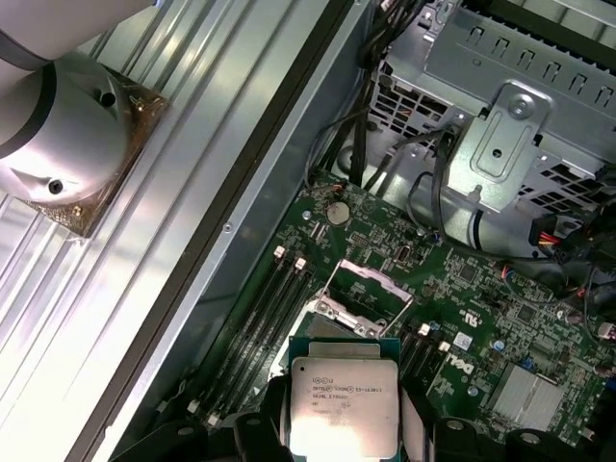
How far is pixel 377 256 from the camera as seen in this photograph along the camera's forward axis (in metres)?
0.333

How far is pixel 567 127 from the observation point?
9.97 inches

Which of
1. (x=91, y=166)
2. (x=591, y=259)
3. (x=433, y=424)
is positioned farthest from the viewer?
(x=91, y=166)

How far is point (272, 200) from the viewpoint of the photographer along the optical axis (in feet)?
0.920

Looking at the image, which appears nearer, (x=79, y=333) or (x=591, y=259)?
(x=591, y=259)

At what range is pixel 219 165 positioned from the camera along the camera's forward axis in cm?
37.2

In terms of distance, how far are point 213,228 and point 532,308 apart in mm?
280

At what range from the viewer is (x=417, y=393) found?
135 millimetres

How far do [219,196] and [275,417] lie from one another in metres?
0.110

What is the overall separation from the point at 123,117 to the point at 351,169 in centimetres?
21.9

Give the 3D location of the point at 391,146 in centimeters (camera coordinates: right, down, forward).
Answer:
(8.0, -8.5, 35.6)

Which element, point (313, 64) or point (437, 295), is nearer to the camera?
point (313, 64)

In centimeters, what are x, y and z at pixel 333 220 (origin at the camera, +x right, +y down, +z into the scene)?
(2.4, -1.5, 33.3)

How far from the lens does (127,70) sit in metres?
0.387

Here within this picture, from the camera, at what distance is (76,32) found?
201 millimetres

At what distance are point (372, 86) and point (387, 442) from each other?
0.256m

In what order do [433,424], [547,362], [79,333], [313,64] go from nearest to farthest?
[433,424], [313,64], [547,362], [79,333]

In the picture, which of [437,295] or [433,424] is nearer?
[433,424]

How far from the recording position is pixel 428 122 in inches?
11.90

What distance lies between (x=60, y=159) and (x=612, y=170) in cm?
40.6

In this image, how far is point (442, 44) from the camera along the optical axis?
10.39 inches

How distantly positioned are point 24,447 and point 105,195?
0.818 feet

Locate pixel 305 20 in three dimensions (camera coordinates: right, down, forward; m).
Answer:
(0.000, -0.218, 0.380)
